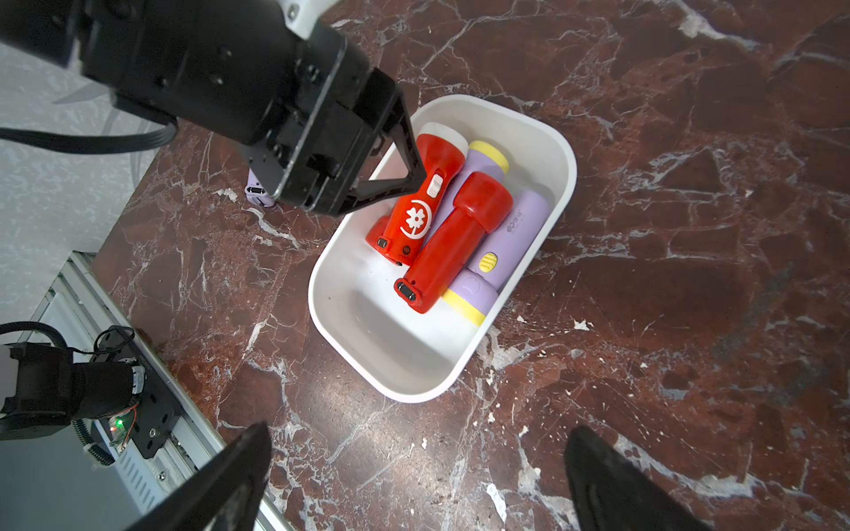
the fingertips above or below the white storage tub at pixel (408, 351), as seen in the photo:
below
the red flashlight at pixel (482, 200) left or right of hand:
right
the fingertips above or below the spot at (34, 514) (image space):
above
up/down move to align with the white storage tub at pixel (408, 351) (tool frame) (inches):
down by 5
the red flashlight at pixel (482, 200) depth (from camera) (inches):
10
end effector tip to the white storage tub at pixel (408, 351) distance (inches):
8
